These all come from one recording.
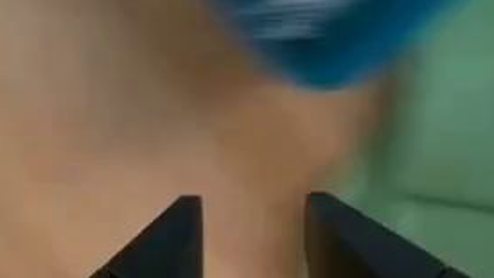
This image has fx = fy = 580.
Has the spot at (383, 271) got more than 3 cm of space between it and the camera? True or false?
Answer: true
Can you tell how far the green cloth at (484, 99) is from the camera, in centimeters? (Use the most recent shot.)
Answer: about 23.4 cm
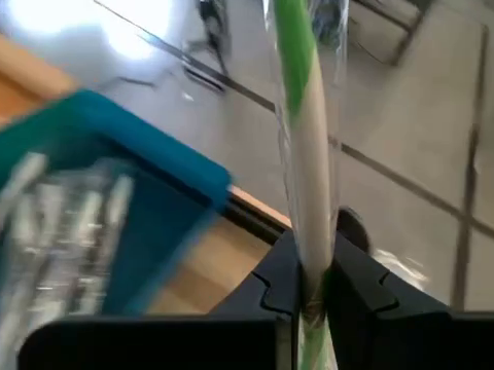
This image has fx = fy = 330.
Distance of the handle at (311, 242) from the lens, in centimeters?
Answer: about 8.1 cm
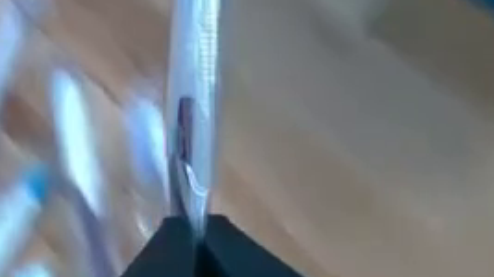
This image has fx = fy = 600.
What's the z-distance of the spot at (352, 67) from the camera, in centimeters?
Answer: about 23.5 cm
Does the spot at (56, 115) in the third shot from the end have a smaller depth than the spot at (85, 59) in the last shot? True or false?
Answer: true
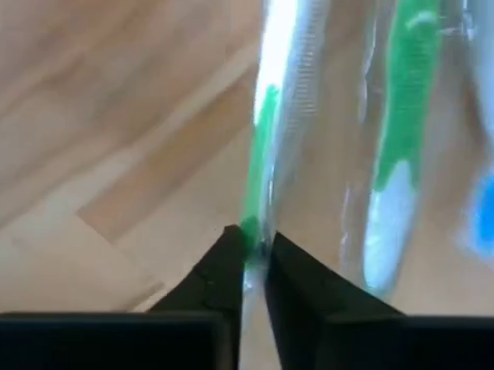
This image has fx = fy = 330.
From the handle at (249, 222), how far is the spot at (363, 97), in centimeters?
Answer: about 5.3 cm
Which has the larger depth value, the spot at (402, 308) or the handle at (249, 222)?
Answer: the spot at (402, 308)
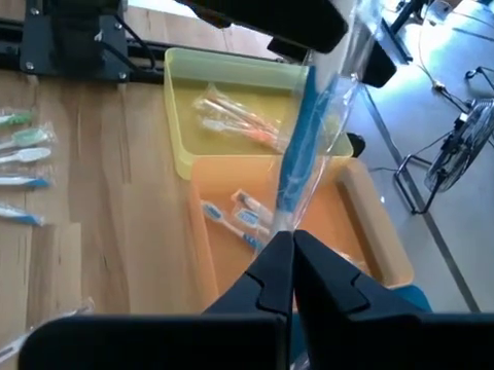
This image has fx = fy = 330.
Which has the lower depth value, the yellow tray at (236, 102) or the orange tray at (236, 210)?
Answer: the orange tray
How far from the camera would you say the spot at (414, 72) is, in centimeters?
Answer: about 271.7 cm
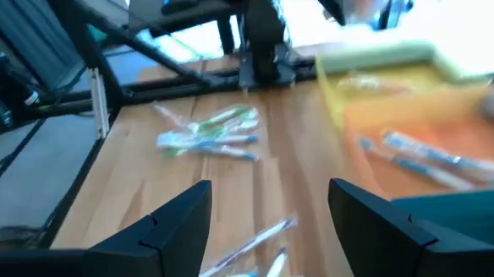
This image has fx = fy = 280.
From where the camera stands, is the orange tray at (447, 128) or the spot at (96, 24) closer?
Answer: the orange tray at (447, 128)
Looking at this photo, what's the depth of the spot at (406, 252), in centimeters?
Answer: about 6.1 cm
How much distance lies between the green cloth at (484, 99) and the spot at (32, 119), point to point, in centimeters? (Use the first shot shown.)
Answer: about 17.5 cm
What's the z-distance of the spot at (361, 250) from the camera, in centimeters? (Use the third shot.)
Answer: about 22.0 cm
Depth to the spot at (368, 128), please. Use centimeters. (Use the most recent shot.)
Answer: about 47.3 cm
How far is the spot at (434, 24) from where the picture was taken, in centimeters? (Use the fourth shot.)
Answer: about 10.1 cm
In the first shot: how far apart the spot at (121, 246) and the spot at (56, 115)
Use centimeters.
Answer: about 5.7 cm
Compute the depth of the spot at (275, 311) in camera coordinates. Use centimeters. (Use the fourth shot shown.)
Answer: about 8.0 cm
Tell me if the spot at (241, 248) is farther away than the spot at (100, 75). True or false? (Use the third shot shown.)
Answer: false
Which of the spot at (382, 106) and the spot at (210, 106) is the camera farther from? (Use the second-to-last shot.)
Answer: the spot at (382, 106)
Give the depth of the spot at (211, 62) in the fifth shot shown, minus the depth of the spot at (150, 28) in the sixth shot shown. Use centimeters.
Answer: -36.3 cm
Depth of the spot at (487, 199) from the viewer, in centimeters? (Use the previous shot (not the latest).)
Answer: about 211.9 cm
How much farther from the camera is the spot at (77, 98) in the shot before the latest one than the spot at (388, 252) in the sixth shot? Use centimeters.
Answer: 37.7 cm
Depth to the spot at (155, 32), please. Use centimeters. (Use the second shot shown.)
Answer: about 209.9 cm
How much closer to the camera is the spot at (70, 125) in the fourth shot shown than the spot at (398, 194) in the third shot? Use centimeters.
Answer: 13.1 cm
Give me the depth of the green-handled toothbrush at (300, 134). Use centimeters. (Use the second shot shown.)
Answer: about 7.6 cm
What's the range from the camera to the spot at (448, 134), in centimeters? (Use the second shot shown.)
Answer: about 221.7 cm
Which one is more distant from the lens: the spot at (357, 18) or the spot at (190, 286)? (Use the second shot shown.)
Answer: the spot at (357, 18)
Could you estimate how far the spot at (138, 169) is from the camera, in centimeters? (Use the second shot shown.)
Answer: about 36.9 cm
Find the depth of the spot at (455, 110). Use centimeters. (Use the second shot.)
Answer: about 246.0 cm
